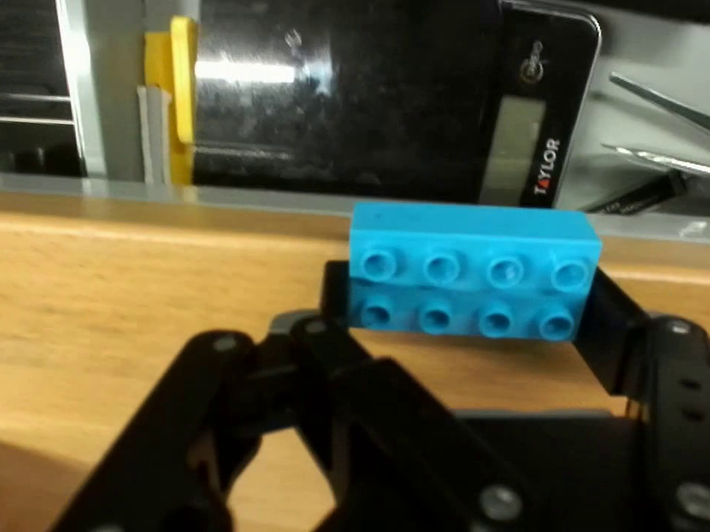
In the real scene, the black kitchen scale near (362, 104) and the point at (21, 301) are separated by 185 millimeters, point to point.
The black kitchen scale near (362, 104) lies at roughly 291 millimeters from the camera.
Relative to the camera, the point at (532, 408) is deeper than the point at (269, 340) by 67 millimeters.
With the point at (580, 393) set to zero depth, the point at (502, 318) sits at -39 millimeters.
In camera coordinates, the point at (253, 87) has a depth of 300 millimeters.
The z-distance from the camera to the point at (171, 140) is 334 millimeters.
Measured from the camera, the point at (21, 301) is 216 millimeters away.
